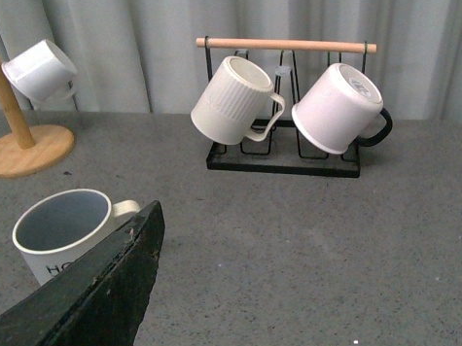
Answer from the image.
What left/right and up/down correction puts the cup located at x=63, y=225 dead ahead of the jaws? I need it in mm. left by 232 / down by 215
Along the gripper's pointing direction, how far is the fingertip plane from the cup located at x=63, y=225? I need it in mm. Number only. 209
